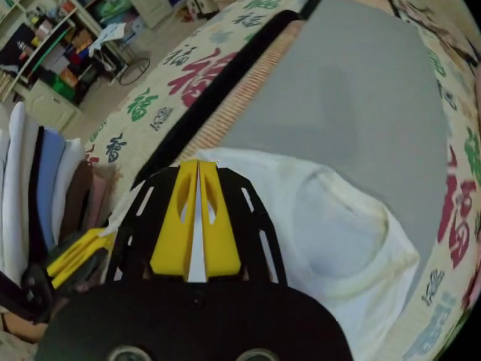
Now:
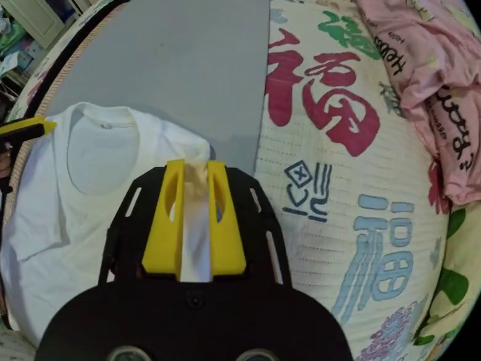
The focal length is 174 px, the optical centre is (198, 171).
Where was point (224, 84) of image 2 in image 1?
out of view
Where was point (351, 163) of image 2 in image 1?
out of view
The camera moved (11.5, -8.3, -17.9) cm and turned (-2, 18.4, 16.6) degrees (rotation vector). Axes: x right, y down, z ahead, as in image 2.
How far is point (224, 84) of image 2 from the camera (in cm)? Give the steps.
Match in image 1: out of view, so can't triangulate
Estimated depth ≈ 27.7 cm
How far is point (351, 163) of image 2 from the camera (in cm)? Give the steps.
Match in image 1: out of view, so can't triangulate
Estimated depth ≈ 20.8 cm
